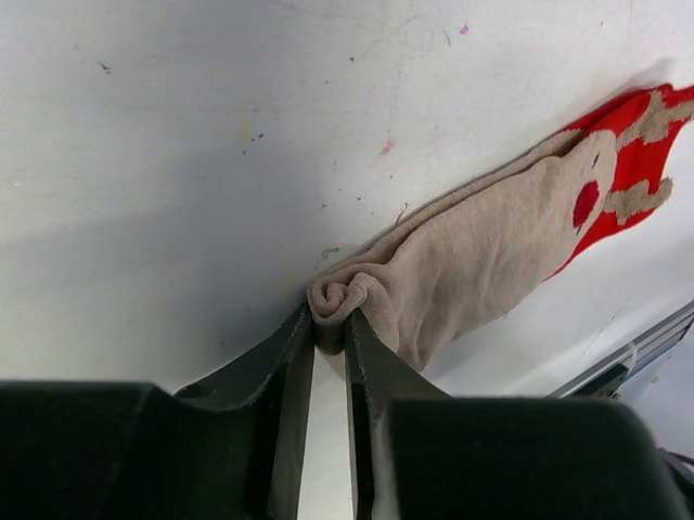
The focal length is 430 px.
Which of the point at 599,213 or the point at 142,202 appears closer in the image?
the point at 142,202

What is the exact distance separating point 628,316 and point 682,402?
1.096 ft

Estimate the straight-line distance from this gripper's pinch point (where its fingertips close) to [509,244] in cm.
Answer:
8.6

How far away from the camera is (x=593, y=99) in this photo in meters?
0.181

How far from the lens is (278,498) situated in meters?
0.079

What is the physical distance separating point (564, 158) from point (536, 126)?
0.020m

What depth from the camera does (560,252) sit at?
20.8cm

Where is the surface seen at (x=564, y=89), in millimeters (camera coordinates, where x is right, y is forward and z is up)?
(87, 166, 69)

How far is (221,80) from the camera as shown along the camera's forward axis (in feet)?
0.319

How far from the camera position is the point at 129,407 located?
0.033 metres

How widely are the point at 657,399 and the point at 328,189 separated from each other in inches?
27.99

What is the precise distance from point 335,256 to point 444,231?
45 mm

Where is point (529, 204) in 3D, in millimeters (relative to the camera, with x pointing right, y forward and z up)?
(77, 176, 24)

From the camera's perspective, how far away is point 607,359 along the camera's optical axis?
0.418m

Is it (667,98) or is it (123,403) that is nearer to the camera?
(123,403)

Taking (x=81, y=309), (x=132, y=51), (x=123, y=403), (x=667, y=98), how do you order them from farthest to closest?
(x=667, y=98), (x=81, y=309), (x=132, y=51), (x=123, y=403)

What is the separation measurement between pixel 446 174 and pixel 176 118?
95 millimetres

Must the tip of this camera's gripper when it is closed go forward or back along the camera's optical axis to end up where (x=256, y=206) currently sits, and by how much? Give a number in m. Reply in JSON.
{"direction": "back", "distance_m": 0.031}

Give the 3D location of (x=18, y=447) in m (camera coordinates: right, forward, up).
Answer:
(-0.024, 0.031, -0.014)

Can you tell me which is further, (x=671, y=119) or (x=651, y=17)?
(x=671, y=119)

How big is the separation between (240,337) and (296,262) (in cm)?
3.1

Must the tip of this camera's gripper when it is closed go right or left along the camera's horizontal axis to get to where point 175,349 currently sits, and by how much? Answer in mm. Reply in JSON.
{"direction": "left", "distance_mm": 46}

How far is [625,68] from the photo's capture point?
0.182 metres

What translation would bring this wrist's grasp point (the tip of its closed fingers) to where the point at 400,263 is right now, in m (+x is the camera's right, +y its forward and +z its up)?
(0.026, 0.004, 0.017)

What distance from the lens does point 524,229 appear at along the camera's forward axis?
180 mm

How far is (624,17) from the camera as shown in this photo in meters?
0.164

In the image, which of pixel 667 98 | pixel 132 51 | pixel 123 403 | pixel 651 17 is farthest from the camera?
pixel 667 98
